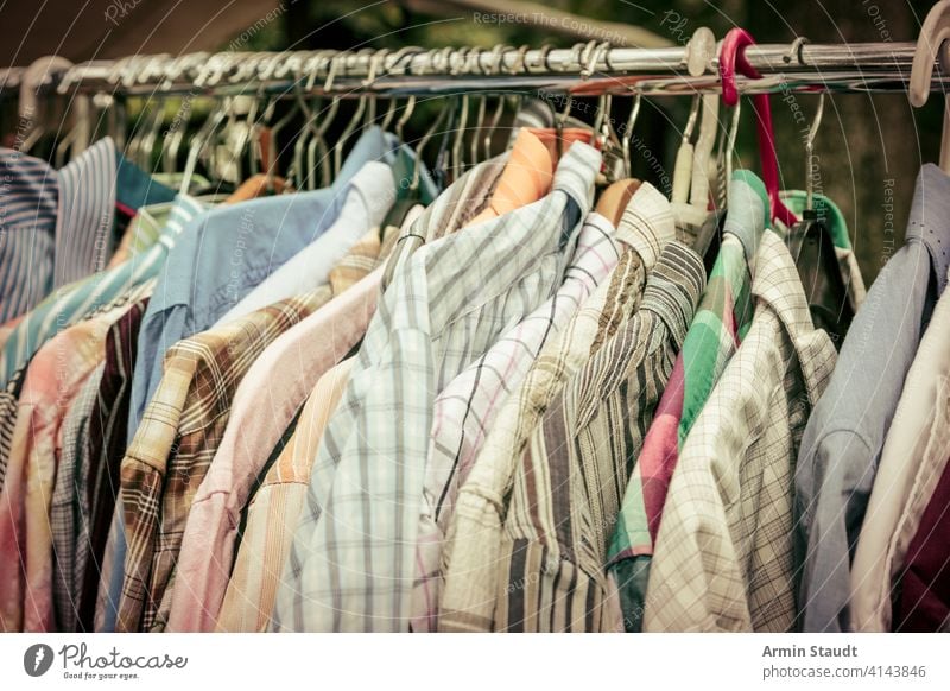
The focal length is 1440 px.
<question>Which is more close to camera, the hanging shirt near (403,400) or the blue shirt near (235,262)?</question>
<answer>Pretty sure it's the hanging shirt.</answer>
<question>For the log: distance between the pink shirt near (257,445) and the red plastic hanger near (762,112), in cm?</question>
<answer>Roughly 54.8 cm in a straight line.</answer>
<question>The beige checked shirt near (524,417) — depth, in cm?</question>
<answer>113.9 cm from the camera.</answer>
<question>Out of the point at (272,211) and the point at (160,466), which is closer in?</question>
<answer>The point at (160,466), it seems.</answer>
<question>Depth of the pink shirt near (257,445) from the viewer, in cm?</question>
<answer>Looks like 119.8 cm.</answer>
